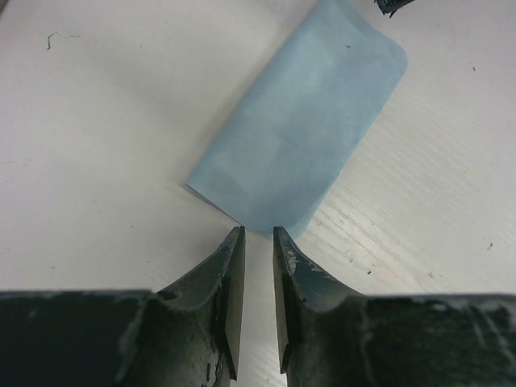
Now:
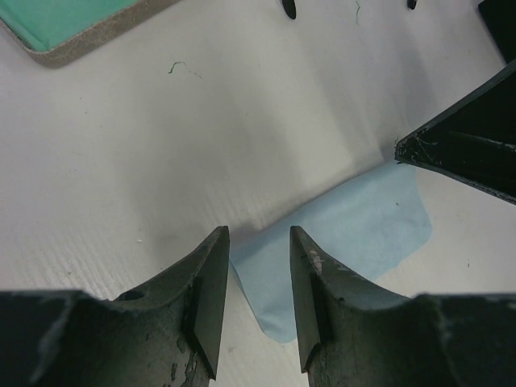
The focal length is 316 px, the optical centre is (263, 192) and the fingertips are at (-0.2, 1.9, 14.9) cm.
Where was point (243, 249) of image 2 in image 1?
[193, 170]
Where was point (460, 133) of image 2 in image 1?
out of view
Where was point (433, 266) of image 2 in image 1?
[428, 90]
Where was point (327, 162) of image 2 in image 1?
[248, 45]
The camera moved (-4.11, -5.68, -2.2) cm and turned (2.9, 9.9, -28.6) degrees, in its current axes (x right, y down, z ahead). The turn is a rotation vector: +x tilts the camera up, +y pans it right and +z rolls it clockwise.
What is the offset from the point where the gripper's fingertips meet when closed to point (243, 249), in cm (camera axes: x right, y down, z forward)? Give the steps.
Match in image 1: (193, 170)
Lens distortion: small
With the camera's turn undone = (193, 170) rotated by (-2.9, -9.9, 28.6) degrees = (152, 139)
Disparity in y = 139 - 249 = -110 px
Pixels from centre = 139 - 192 = -53 px
Depth = (focal length * move down - pixels from centre * move ahead) / disparity = (316 * (-5.68) - (-53) * (-2.2)) / (-110) = (-1794.88 - 116.6) / (-110) = -1911.48 / (-110) = 17.4 cm
Right of the camera = (x - centre x) * depth / focal length = (243 - 263) * 17.4 / 316 = -1.1 cm
Down from the camera = (y - centre y) * depth / focal length = (249 - 192) * 17.4 / 316 = 3.1 cm
Offset = (right, down, depth) - fingertips = (-1.1, 3.1, 17.4) - (-0.2, 1.9, 14.9) = (-0.9, 1.2, 2.5) cm
Would the fingertips close on that exact spot? no
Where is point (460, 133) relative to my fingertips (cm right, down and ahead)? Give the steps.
Match in image 1: out of view, so can't triangulate
Depth: about 16.0 cm
Right of the camera = (x - centre x) * depth / focal length = (460 - 263) * 16.0 / 316 = 10.0 cm
Down from the camera = (y - centre y) * depth / focal length = (133 - 192) * 16.0 / 316 = -3.0 cm
Offset = (right, down, depth) - fingertips = (10.0, -3.0, 16.0) - (-0.2, 1.9, 14.9) = (10.2, -4.9, 1.1) cm
Would the fingertips close on that exact spot? no
